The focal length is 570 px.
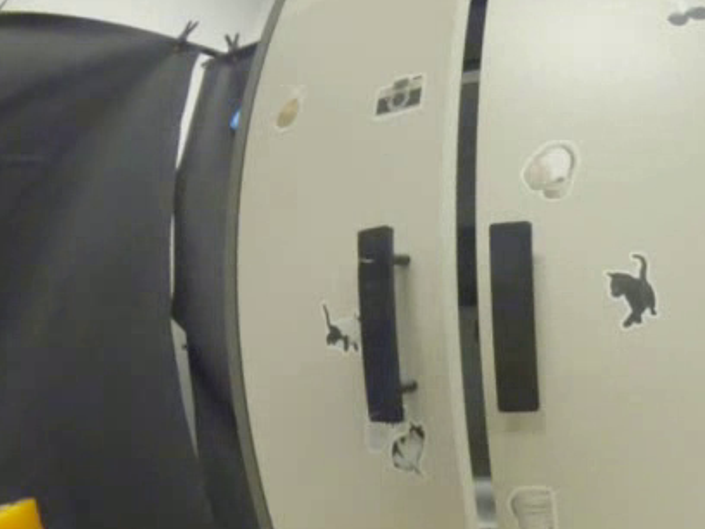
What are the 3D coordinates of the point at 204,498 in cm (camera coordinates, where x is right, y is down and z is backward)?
(-38.7, 53.9, -115.2)

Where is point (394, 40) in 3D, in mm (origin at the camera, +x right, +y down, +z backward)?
(10, -206, -428)

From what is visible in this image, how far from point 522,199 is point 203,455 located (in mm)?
1077

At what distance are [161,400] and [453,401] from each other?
888 millimetres

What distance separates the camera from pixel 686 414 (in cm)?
31.4

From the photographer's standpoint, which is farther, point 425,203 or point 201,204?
point 201,204

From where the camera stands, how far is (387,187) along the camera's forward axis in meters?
0.406

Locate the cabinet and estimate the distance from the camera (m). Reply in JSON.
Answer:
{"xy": [647, 458], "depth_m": 0.323}

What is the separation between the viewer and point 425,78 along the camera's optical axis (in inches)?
15.78

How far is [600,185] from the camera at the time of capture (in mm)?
358

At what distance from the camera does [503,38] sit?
16.13 inches

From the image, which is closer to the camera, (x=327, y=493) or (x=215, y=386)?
(x=327, y=493)

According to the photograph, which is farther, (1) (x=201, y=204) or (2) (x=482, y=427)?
(1) (x=201, y=204)

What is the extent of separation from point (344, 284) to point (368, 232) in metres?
0.051

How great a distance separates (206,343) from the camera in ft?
3.923

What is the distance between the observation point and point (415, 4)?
42.5 cm

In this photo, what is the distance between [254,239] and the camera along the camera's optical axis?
0.495m

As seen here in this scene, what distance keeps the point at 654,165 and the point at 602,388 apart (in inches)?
7.31
